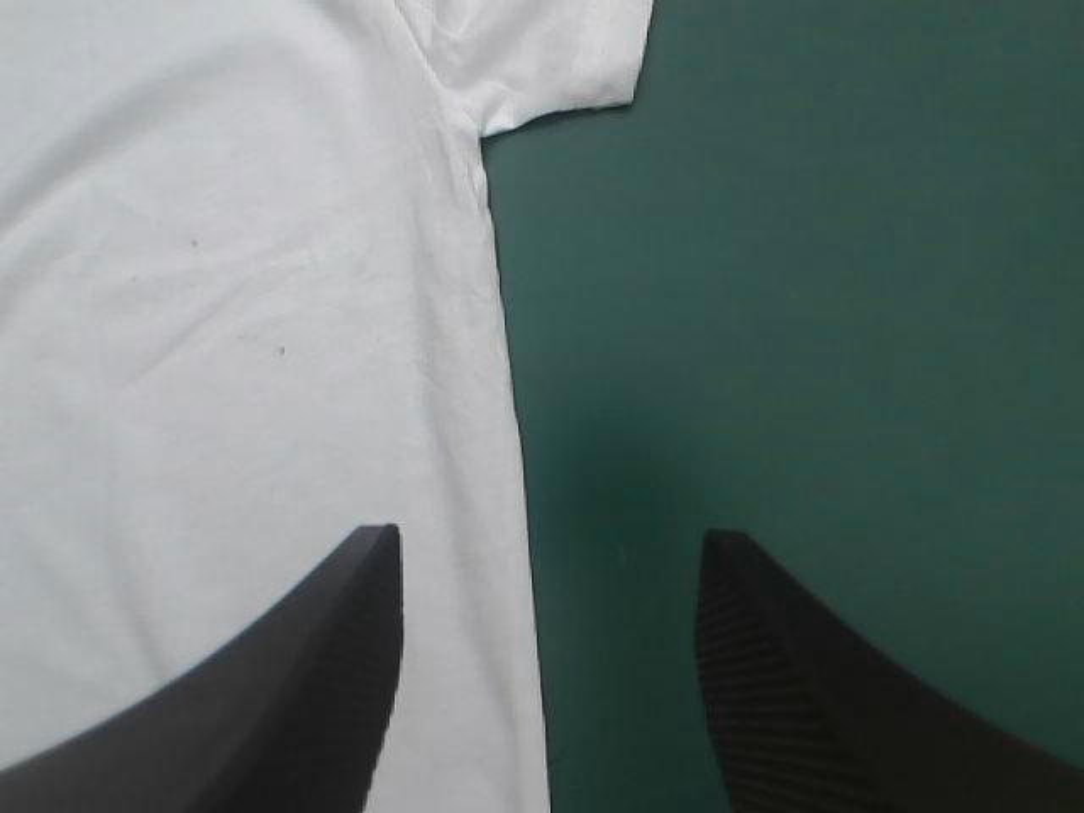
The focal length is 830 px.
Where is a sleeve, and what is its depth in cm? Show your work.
Position in the image: (517, 60)
Opposite edges: (432, 67), (639, 67)
Size in the image = 639 - 432 = 207 px
True size ≈ 7.7 cm
Depth = focal length · true size / size in the image = 830 · 7.7 / 207 = 30.9 cm
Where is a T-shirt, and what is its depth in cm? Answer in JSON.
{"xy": [254, 354], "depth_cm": 31.0}
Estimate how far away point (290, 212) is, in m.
0.32
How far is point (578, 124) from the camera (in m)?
0.31
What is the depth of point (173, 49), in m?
0.32
